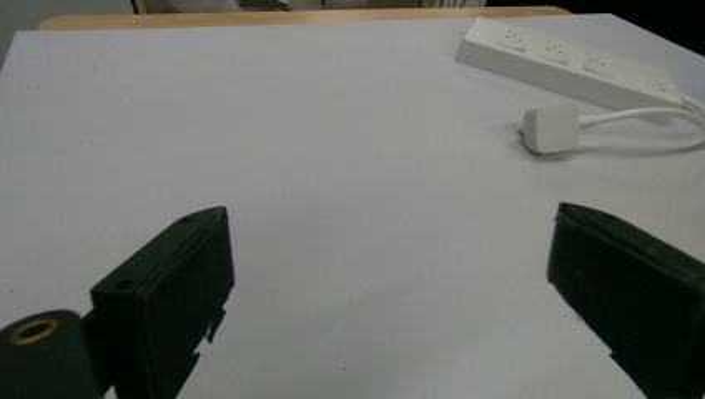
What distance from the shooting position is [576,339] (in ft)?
0.574

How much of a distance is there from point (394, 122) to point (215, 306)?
234mm

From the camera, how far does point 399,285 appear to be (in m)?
0.185

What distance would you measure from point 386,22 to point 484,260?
348 millimetres

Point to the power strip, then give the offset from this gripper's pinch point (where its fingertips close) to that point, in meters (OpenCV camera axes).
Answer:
(574, 64), offset (0.215, -0.145, 0.250)

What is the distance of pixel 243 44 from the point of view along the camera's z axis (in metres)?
0.352

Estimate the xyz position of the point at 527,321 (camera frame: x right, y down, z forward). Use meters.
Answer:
(0.087, 0.061, 0.179)

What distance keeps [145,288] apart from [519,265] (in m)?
0.194

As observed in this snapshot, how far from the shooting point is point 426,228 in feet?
0.704

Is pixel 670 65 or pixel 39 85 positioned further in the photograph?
pixel 670 65

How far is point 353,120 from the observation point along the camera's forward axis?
28.4 centimetres

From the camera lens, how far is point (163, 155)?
230mm

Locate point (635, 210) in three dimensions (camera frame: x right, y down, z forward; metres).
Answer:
(0.199, 0.007, 0.251)

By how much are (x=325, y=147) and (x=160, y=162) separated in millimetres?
107

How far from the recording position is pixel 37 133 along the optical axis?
230mm

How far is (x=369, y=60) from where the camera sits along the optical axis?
0.363 m

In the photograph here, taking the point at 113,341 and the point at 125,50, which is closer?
the point at 113,341

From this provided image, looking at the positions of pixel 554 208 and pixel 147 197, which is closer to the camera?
pixel 147 197

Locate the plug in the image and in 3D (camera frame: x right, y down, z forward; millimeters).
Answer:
[551, 128], at (150, -54, 271)
